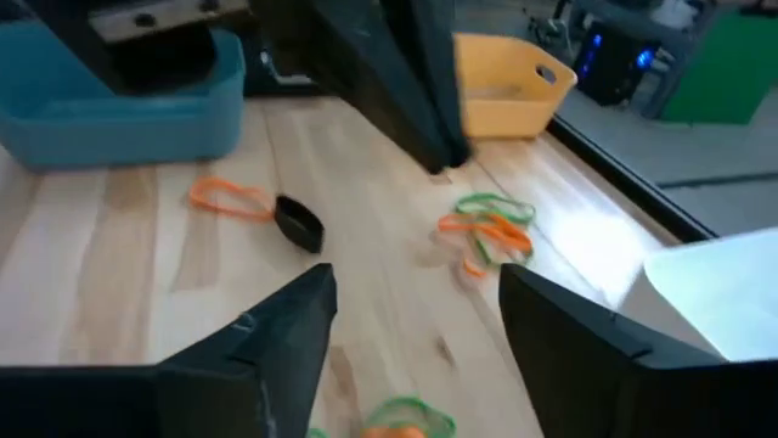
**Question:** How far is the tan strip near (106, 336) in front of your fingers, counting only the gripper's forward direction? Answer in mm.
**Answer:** 94 millimetres

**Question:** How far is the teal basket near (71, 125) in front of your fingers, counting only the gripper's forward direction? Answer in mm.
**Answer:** 213 millimetres

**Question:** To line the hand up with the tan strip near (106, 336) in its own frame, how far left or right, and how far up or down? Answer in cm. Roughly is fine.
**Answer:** 18 centimetres to the left / 9 centimetres down

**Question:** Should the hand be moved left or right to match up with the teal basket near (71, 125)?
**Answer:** Left

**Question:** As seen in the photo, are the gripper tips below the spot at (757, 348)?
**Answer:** No

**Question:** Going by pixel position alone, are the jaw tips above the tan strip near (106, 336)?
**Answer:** Yes

